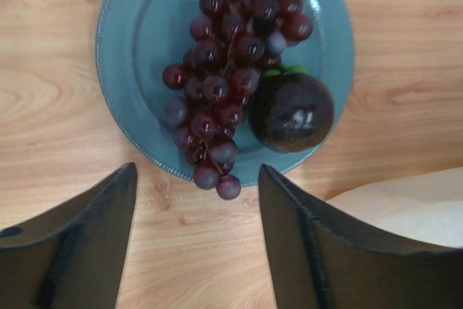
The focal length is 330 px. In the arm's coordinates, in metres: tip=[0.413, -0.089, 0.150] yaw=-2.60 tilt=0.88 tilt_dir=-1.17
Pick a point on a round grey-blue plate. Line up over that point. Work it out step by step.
Round grey-blue plate: at (130, 31)
Spot straight below the gripper: (174, 153)
Offset right in the image ≈ -0.036 m
Offset up in the image ≈ 0.097 m
Image right, in the arm's axes = (cos(yaw), sin(yaw)) = (cos(-2.60), sin(-2.60)) = (-0.857, -0.516)
Image up, in the arm's axes = (-sin(yaw), cos(yaw)) = (0.516, -0.857)
Move = offset right × image right + offset up × image up = -0.036 × (-0.857, -0.516) + 0.097 × (0.516, -0.857) = (0.081, -0.065) m
Goal = tip + move = (0.413, -0.089) + (0.081, -0.065) = (0.494, -0.154) m
Distance to move = √(0.081² + (-0.065)²) = 0.104 m
Already lined up (within 0.02 m)? 0.104 ≥ 0.02, so no
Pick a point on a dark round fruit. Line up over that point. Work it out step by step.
Dark round fruit: at (291, 112)
Spot straight below the gripper: (174, 153)
Offset right in the image ≈ 0.080 m
Offset up in the image ≈ 0.032 m
Image right, in the arm's axes = (cos(yaw), sin(yaw)) = (cos(-2.60), sin(-2.60)) = (-0.857, -0.516)
Image up, in the arm's axes = (-sin(yaw), cos(yaw)) = (0.516, -0.857)
Move = offset right × image right + offset up × image up = 0.080 × (-0.857, -0.516) + 0.032 × (0.516, -0.857) = (-0.052, -0.069) m
Goal = tip + move = (0.413, -0.089) + (-0.052, -0.069) = (0.361, -0.158) m
Distance to move = √((-0.052)² + (-0.069)²) = 0.086 m
Already lined up (within 0.02 m)? 0.086 ≥ 0.02, so no
